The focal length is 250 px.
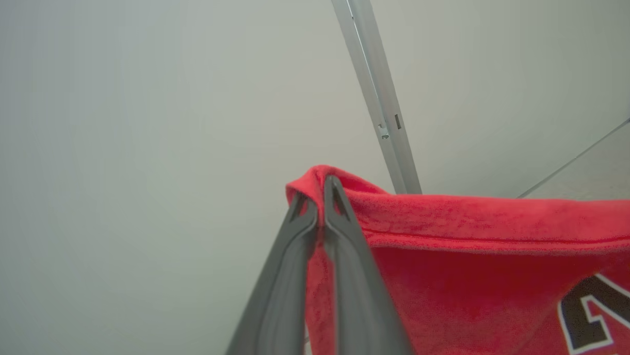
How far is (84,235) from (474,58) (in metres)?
0.897

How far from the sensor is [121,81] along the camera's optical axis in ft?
1.286

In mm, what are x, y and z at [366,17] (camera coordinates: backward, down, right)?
(-479, -312, 100)

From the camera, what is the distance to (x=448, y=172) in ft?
2.144

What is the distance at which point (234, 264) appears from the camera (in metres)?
0.542

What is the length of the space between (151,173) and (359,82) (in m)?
0.436

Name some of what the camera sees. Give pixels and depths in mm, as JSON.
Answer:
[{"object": "metal post", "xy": [379, 96], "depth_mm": 535}, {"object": "plain pale wall", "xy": [136, 148], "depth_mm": 427}]

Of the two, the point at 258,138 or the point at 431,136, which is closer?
the point at 258,138

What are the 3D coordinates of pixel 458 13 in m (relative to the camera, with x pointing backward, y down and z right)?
(-0.532, -0.360, 0.316)

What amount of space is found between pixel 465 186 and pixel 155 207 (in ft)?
2.447

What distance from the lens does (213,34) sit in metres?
0.412

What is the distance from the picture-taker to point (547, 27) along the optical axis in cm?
61.2

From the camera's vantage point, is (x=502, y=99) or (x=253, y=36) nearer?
(x=253, y=36)

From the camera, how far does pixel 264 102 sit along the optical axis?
18.43 inches

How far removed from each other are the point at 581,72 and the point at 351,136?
75.5 centimetres

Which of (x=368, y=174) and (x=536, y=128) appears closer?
(x=368, y=174)

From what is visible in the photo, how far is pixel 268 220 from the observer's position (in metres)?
0.536

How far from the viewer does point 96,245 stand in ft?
1.479
